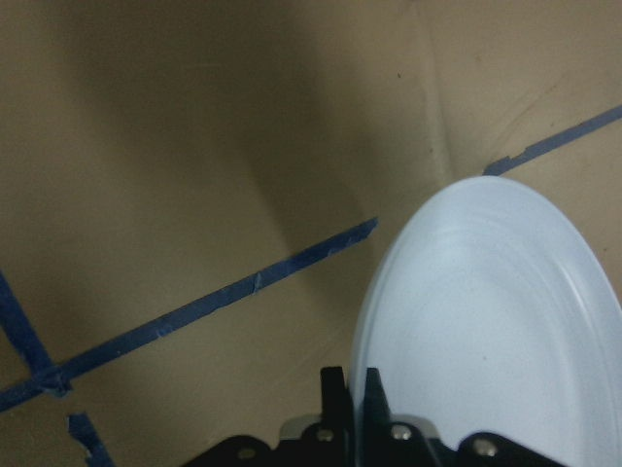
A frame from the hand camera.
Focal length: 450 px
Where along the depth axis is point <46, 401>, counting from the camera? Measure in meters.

0.206 meters.

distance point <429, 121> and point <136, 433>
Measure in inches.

9.2 inches.

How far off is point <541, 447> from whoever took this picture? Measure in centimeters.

21.3 centimeters.

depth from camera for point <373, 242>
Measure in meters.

0.268 meters.

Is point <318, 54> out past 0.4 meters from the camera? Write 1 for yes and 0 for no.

0

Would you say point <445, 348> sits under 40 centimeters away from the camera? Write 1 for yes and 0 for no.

1

